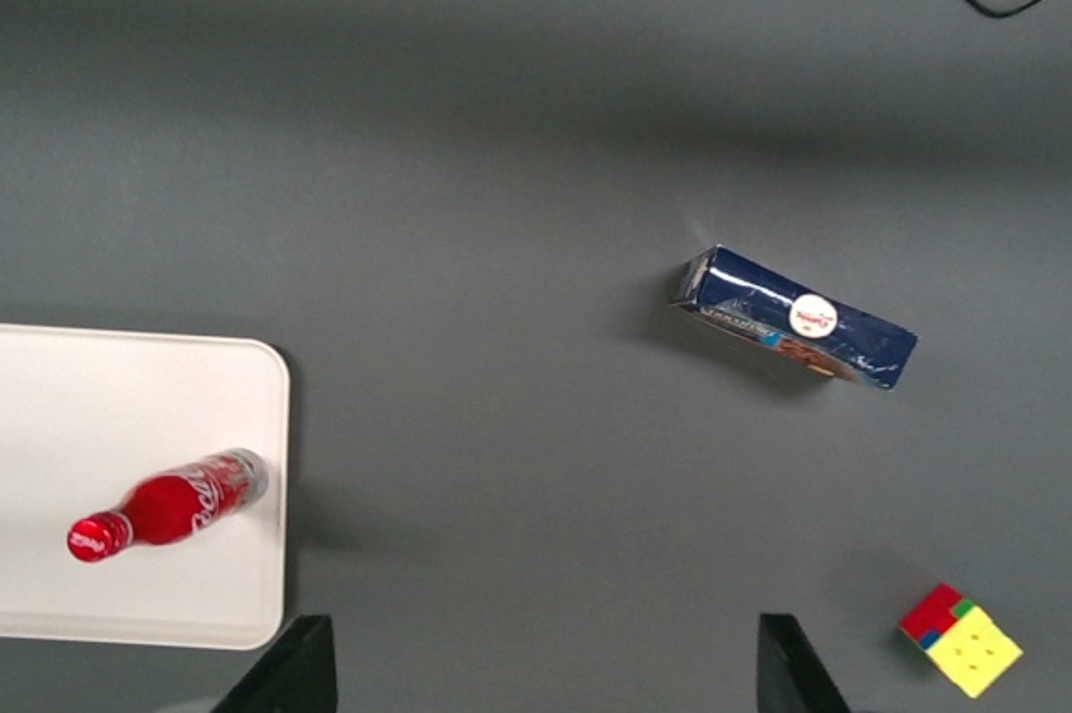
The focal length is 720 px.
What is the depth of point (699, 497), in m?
0.625
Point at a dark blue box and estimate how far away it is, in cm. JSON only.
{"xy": [794, 318], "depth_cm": 49.2}
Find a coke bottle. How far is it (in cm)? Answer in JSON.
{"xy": [167, 506], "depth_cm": 48.5}
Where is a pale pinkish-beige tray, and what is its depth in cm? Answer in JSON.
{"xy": [90, 419], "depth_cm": 61.1}
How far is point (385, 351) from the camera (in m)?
0.612
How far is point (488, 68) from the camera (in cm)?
60.0
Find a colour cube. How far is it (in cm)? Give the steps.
Position in the image: (962, 641)
Edges: (934, 664), (985, 613)
Size in the image = sqrt((985 - 934)**2 + (664 - 613)**2) = 72 px
Physical size ~ 5.9 cm
Depth = focal length * physical size / size in the image = 720 * 5.9 / 72 = 59.0 cm
